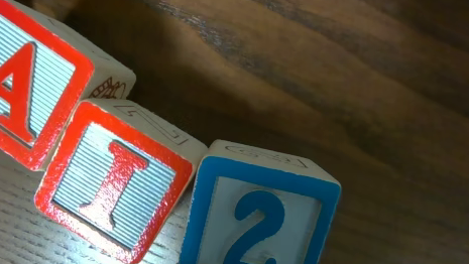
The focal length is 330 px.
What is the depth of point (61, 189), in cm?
7.7
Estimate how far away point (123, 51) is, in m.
0.098
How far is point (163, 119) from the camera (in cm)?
10.0
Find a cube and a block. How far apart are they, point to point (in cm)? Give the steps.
Cube: at (125, 161), depth ≈ 7.4 cm
Block: at (266, 194), depth ≈ 6.8 cm
Difference in the image plane ≈ 3.1 cm
Depth difference = 7.4 - 6.8 = 0.6 cm
Straight-line distance = √(difference in the image plane² + depth difference²) = √(3.1² + 0.6²) = 3.2 cm
